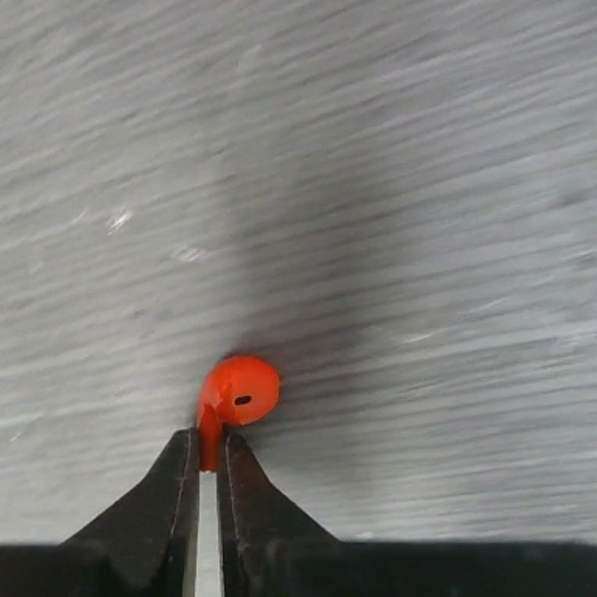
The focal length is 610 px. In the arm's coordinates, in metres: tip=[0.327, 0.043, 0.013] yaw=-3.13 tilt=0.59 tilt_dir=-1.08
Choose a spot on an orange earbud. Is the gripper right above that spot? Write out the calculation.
Orange earbud: at (242, 388)
Where the gripper would land: (213, 438)
Gap right in the image ~ 0.010 m
Gap up in the image ~ 0.018 m
Image right, in the arm's axes = (cos(yaw), sin(yaw)) = (cos(-3.13), sin(-3.13)) = (-1.000, -0.012)
Image up, in the arm's axes = (-sin(yaw), cos(yaw)) = (0.012, -1.000)
Move = gap right * image right + gap up * image up = 0.010 * (-1.000, -0.012) + 0.018 * (0.012, -1.000) = (-0.010, -0.018) m
Target = tip + move = (0.327, 0.043) + (-0.010, -0.018) = (0.317, 0.025) m
Distance to move = sqrt((-0.010)**2 + (-0.018)**2) = 0.021 m
Lined up (within 0.02 m)? 0.021 >= 0.02, so no
